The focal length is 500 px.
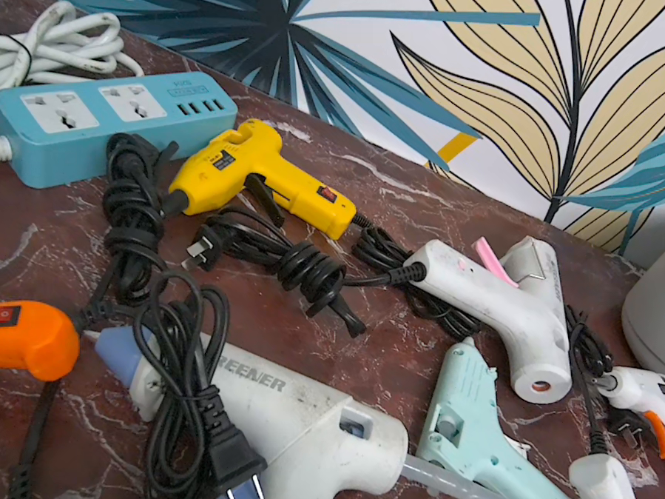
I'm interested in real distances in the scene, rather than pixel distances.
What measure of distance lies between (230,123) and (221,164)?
0.169 ft

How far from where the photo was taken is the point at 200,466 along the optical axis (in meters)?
0.206

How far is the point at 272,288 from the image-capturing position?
0.336m

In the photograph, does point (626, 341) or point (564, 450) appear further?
point (626, 341)

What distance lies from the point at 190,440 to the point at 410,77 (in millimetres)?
397

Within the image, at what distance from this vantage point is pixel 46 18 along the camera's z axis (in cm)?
35.1

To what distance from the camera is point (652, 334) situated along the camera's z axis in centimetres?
44.1

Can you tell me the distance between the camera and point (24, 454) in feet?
0.640

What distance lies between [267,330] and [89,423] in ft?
0.383

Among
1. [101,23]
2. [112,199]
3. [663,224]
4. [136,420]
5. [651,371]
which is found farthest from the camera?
[663,224]

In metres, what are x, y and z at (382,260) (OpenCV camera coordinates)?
(0.037, 0.010, 0.384)

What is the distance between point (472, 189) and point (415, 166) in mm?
70

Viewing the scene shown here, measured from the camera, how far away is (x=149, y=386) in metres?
0.221

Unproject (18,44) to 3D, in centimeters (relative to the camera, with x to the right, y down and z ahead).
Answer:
(-20.4, -12.2, 33.4)

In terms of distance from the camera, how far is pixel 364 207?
0.440m

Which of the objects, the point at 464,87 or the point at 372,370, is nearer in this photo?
the point at 372,370

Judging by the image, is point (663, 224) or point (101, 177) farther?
point (663, 224)

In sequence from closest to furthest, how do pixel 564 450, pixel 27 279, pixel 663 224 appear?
pixel 27 279 < pixel 564 450 < pixel 663 224

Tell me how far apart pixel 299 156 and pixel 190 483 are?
29.5 cm

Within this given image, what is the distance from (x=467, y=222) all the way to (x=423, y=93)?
0.129 metres

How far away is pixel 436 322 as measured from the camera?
0.384 meters

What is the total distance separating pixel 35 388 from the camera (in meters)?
0.230

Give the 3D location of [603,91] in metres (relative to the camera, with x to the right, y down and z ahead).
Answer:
(0.262, -0.139, 0.519)
